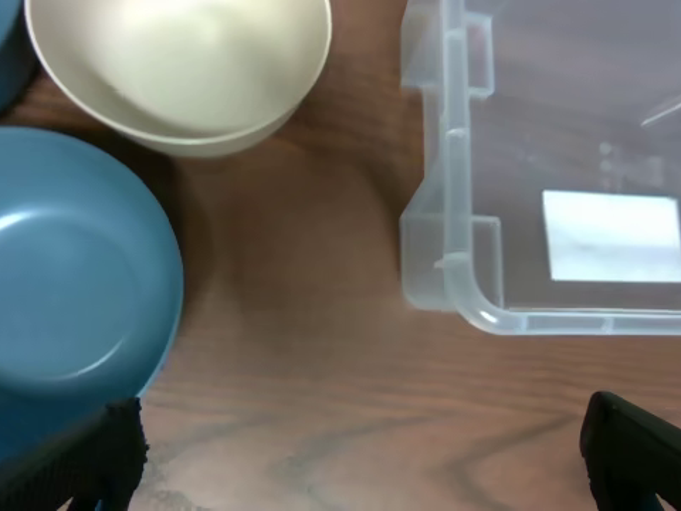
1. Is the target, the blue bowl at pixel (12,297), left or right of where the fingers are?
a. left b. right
a
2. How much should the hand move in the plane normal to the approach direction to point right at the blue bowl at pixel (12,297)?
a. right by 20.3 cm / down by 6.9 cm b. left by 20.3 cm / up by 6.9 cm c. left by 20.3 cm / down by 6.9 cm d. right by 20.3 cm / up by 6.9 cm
c
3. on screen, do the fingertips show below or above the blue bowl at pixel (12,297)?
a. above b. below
b
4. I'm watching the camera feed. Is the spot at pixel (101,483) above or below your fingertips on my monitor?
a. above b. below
b
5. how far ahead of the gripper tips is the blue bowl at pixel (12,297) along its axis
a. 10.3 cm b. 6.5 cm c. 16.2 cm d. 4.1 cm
c
